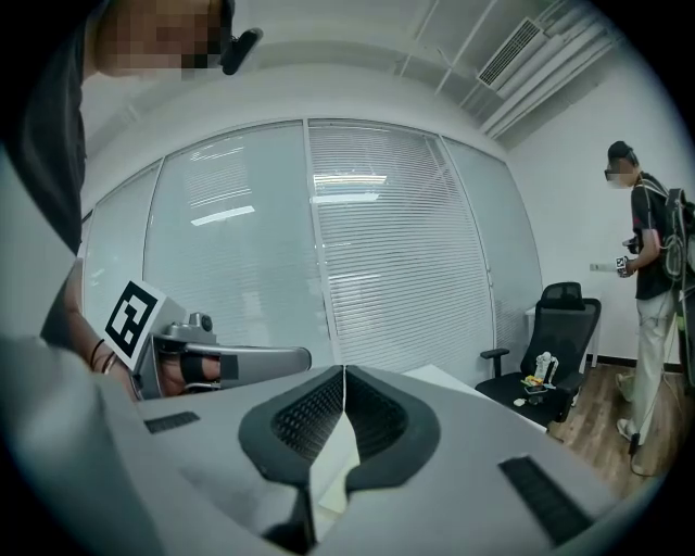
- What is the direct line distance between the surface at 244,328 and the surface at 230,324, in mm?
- 74 mm
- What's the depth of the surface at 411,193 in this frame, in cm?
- 90.5 cm
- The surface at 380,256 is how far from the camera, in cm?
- 82.4 cm
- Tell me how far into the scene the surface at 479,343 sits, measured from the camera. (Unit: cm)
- 89.6 cm
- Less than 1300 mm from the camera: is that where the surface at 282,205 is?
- yes
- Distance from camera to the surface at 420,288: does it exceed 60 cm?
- yes
